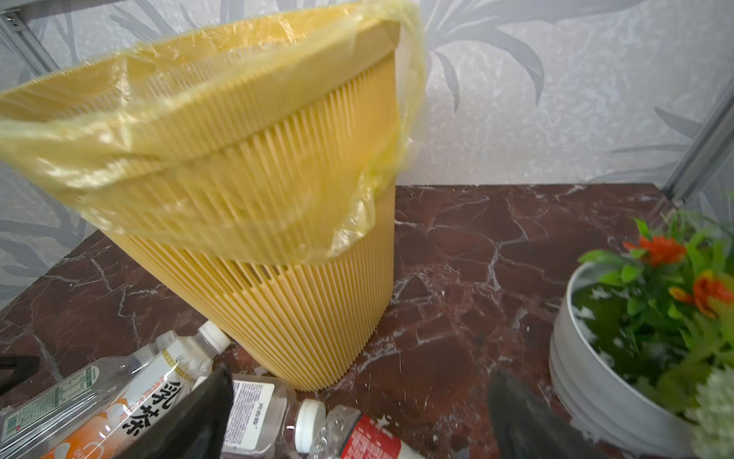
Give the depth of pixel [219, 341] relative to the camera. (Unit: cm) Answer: ~32.3 cm
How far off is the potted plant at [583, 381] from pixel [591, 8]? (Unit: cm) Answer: ~42.9 cm
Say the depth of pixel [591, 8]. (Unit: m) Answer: ~0.364 m
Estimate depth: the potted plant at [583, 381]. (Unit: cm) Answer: ~21.1 cm
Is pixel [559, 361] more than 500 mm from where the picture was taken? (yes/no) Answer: no
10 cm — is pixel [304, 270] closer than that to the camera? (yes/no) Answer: no
